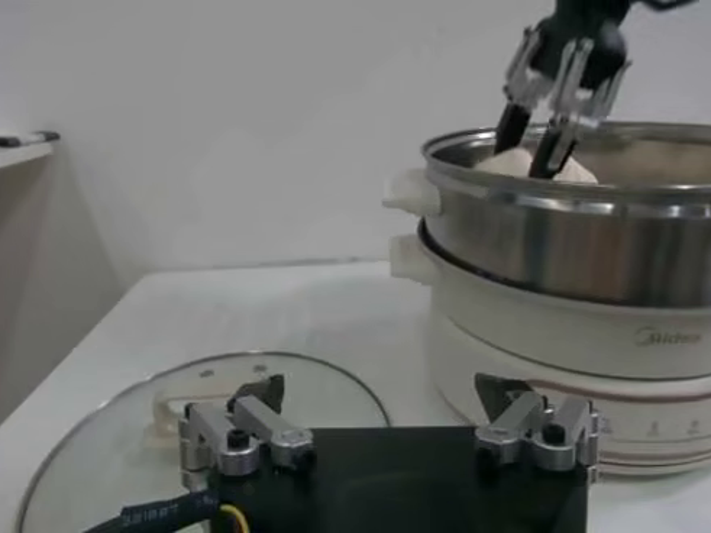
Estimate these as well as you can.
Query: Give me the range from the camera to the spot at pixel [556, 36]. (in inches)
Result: 13.6 in
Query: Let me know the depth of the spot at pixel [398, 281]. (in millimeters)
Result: 670 mm
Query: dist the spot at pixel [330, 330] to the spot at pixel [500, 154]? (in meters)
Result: 0.274 m
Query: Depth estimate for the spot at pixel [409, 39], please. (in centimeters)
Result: 62.7 cm
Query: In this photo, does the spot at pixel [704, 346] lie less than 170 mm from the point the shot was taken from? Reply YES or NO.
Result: NO
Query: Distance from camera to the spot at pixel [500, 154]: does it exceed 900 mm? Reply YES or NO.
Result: NO
